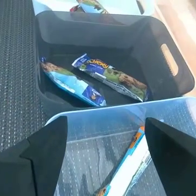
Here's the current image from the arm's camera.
Which sits nearest the claw tips: the bar at pixel <131, 158> or the black tray at pixel <172, 76>?
=> The bar
